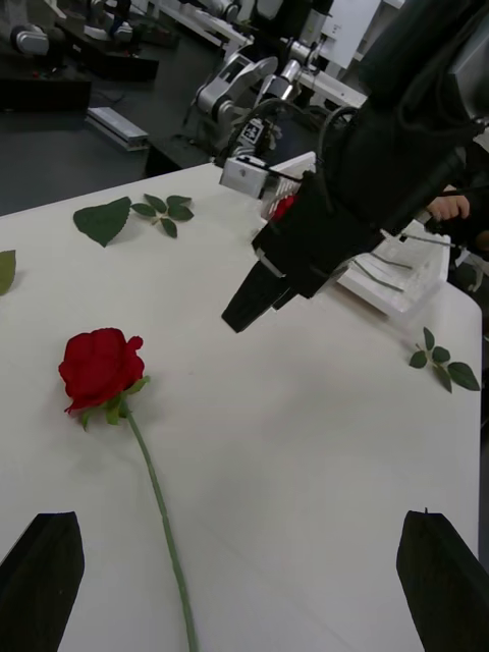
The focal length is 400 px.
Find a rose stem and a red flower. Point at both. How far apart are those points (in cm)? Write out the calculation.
Rose stem: at (182, 587), depth ≈ 31.5 cm
Red flower: at (96, 368), depth ≈ 36.0 cm
Difference in the image plane ≈ 19.0 cm
Depth difference = 36.0 − 31.5 = 4.5 cm
Total distance = √(difference in the image plane² + depth difference²) = √(19.0² + 4.5²) = 19.5 cm
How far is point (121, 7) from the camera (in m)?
3.301
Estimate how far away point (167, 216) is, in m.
0.698
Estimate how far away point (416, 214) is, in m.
0.285
